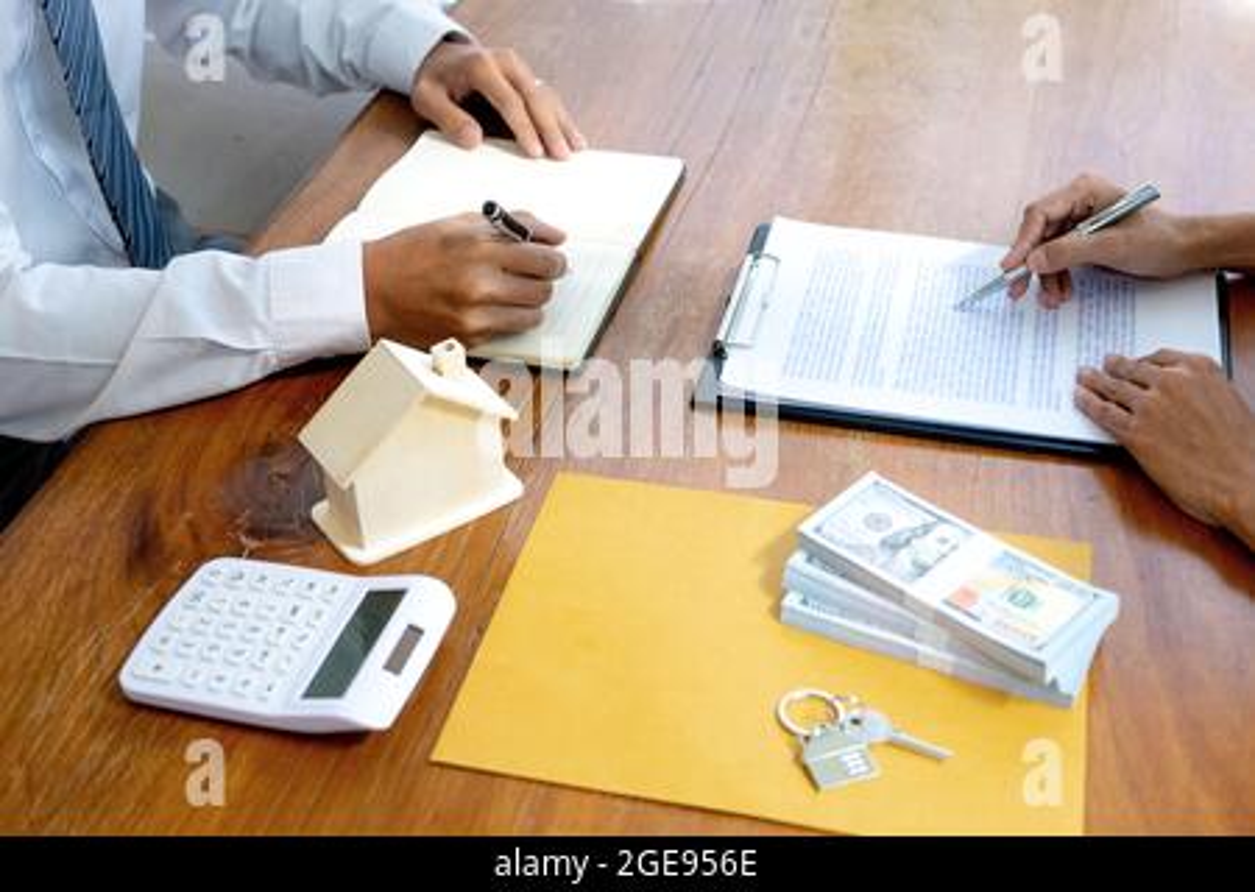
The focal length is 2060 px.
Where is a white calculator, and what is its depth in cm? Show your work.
Position in the image: (291, 648)
Endpoints: (126, 662), (442, 636)
Size in the image = √((442 − 126)² + (662 − 636)²) = 317 px
Physical size ≈ 15.6 cm
Distance from the camera = focal length × physical size / size in the image = 2060 × 15.6 / 317 = 101.4 cm
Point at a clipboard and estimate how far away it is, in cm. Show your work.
Position in the image: (854, 419)
Endpoints: (715, 352), (1228, 374)
Size in the image = √((1228 − 715)² + (374 − 352)²) = 513 px
Physical size ≈ 31.1 cm
Distance from the camera = focal length × physical size / size in the image = 2060 × 31.1 / 513 = 124.9 cm
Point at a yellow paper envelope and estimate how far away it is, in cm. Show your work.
Position in the image: (712, 675)
Endpoints: (500, 614), (1080, 781)
Size in the image = √((1080 − 500)² + (781 − 614)²) = 604 px
Physical size ≈ 29.7 cm
Distance from the camera = focal length × physical size / size in the image = 2060 × 29.7 / 604 = 101.3 cm
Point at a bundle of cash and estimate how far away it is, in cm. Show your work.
Position in the image: (944, 595)
Endpoints: (801, 544), (1097, 648)
Size in the image = √((1097 − 801)² + (648 − 544)²) = 314 px
Physical size ≈ 15.5 cm
Distance from the camera = focal length × physical size / size in the image = 2060 × 15.5 / 314 = 101.7 cm
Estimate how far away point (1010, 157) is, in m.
1.427
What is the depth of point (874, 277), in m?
1.286
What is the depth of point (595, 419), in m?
1.178
